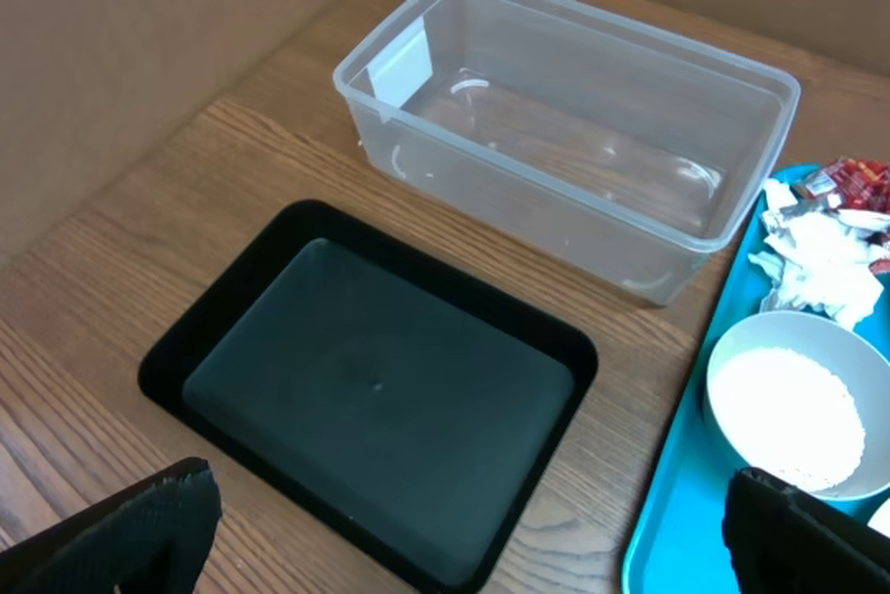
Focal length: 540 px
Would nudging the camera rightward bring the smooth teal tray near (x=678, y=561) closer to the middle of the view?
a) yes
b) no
a)
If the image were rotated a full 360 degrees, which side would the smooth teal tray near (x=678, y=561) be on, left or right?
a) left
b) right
b)
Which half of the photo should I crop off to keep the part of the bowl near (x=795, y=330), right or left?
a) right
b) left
b)
